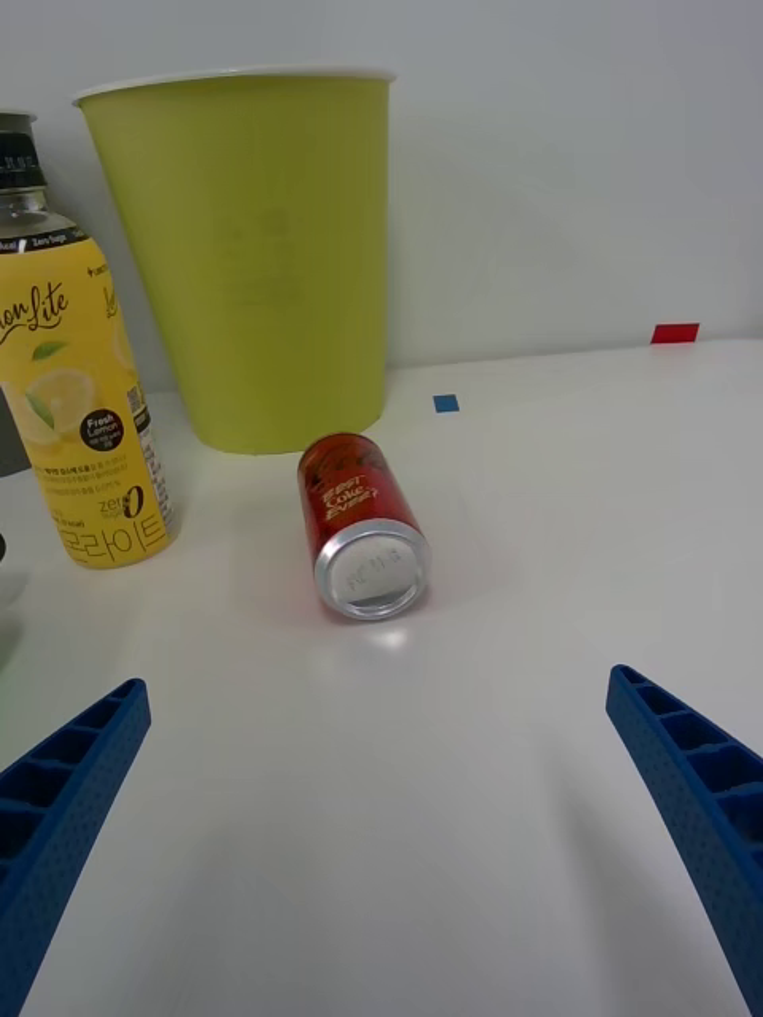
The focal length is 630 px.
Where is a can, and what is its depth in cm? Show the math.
Pixel: (363, 523)
Opposite edges: (306, 536), (413, 518)
Size in the image = √((413 - 306)² + (536 - 518)²) = 109 px
Physical size ≈ 4.9 cm
Depth = focal length · physical size / size in the image = 630 · 4.9 / 109 = 28.3 cm
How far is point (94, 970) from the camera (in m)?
0.172
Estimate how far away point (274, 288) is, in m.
0.390
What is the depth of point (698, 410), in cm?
46.8
